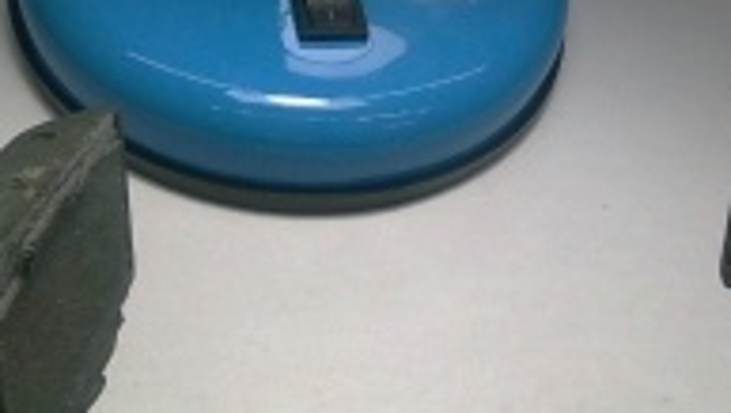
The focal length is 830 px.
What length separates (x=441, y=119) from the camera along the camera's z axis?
0.178m

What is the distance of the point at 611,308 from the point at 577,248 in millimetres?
16

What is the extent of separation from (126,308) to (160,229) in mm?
19

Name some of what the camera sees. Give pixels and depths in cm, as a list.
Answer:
- black rocker switch [327, 9]: 17.9 cm

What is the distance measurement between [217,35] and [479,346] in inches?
3.33

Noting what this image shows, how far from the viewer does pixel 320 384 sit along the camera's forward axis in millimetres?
158

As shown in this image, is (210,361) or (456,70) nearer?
(210,361)

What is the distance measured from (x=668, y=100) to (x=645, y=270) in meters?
0.056

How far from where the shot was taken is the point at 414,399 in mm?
160

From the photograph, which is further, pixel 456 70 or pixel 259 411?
pixel 456 70

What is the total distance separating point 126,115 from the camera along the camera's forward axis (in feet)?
0.563

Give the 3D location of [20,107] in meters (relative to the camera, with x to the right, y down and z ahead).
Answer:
(-0.078, -0.022, 0.184)

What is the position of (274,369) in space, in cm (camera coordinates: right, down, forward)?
(-1.7, 3.1, 15.9)

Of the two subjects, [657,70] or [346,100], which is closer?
[346,100]

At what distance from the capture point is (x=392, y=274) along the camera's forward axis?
0.174 m

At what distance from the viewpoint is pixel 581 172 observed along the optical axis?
198mm

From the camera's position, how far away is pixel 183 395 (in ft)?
0.502

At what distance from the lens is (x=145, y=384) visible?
0.153 meters
